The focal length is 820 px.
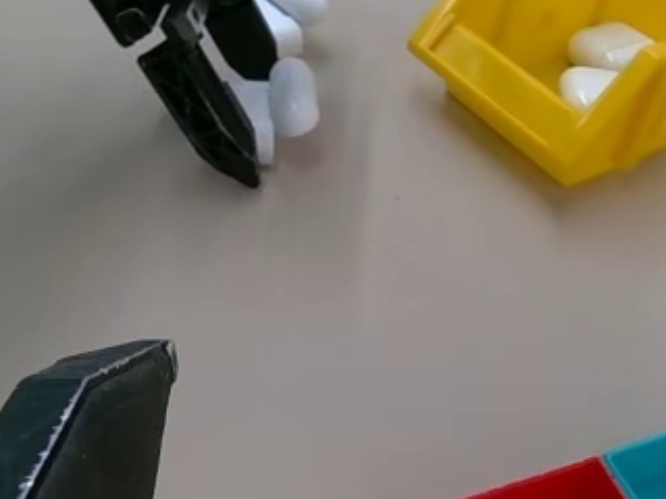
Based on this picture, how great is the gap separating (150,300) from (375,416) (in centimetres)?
9.4

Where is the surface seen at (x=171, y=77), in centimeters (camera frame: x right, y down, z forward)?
(-6.4, -6.8, 33.7)

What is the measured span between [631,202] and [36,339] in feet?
0.886

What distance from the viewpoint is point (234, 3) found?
13.68 inches

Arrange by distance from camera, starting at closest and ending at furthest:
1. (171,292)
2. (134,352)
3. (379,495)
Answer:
(134,352) → (379,495) → (171,292)

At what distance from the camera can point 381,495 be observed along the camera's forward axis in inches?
10.09

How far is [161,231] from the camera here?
13.14 inches

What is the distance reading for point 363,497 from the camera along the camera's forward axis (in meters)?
0.255

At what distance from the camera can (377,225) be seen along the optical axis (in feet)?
1.159

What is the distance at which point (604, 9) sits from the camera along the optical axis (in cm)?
47.0

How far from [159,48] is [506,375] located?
7.30 inches

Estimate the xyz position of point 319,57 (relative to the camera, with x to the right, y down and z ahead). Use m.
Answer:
(-0.007, -0.101, 0.447)

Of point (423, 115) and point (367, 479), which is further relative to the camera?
point (423, 115)

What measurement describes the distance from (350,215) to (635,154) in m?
0.147

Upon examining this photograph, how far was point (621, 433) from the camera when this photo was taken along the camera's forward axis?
287 millimetres

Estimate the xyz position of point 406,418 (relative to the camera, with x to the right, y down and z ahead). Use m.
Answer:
(0.026, 0.059, 0.280)

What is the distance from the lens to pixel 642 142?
0.387 m

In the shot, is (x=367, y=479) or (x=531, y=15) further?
(x=531, y=15)

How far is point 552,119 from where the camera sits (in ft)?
1.201

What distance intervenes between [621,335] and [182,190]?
191 mm

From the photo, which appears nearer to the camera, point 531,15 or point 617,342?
point 617,342

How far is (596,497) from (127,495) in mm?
196

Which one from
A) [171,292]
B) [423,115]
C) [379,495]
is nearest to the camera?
[379,495]
